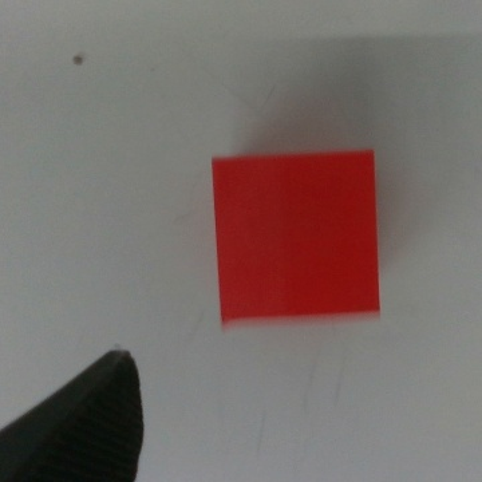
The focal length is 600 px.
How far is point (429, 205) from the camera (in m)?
0.233
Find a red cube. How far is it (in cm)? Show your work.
Pixel: (296, 237)
Endpoints: (293, 154), (301, 319)
Size in the image = √((301 - 293)² + (319 - 154)²) = 165 px
Real size ≈ 4.8 cm
Depth = focal length × real size / size in the image = 600 × 4.8 / 165 = 17.5 cm
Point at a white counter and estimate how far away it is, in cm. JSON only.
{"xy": [20, 201], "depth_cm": 23.3}
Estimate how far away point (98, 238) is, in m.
0.233
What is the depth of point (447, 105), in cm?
23.2
